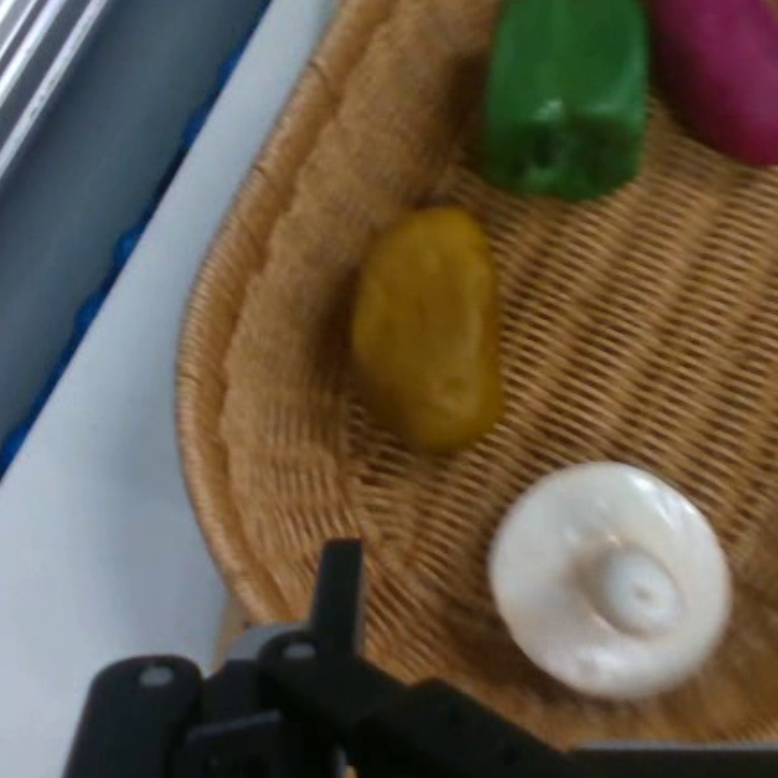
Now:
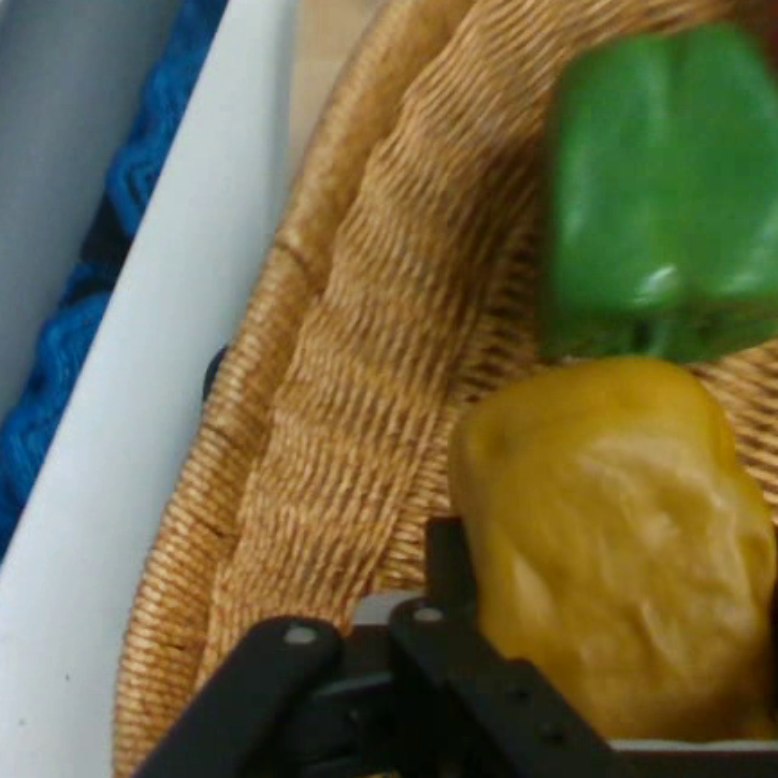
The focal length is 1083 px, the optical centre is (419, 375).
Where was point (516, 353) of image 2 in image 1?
[470, 190]
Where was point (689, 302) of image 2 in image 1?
[569, 122]
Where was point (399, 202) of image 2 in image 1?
[395, 75]
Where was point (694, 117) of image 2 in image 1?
[584, 15]
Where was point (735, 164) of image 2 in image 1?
[606, 42]
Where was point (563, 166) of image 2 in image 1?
[497, 38]
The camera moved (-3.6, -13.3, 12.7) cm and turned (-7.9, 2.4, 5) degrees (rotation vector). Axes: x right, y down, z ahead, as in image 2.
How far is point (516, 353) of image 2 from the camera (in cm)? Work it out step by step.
Same point in image 1: (470, 190)
Lens distortion: small
Corrected for the turn = (470, 190) rotated by (7.9, -2.4, -5) degrees = (402, 30)
Parallax in y = 30 − 353 = -323 px
Pixels from centre = 30 − 375 = -345 px
Depth = (focal length × move down − pixels from centre × move ahead) ÷ parallax = (1083 × (-13.3) − (-345) × 12.7) ÷ (-323) = (-14403.9 − (-4381.5)) ÷ (-323) = -10022.4 ÷ (-323) = 31.0 cm
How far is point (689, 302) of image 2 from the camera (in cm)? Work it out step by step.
Same point in image 1: (569, 122)
Lens distortion: small
Corrected for the turn = (569, 122) rotated by (7.9, -2.4, -5) degrees = (498, -51)
Parallax in y = -51 − 302 = -353 px
Pixels from centre = -51 − 375 = -426 px
Depth = (focal length × move down − pixels from centre × move ahead) ÷ parallax = (1083 × (-13.3) − (-426) × 12.7) ÷ (-353) = (-14403.9 − (-5410.2)) ÷ (-353) = -8993.7 ÷ (-353) = 25.5 cm
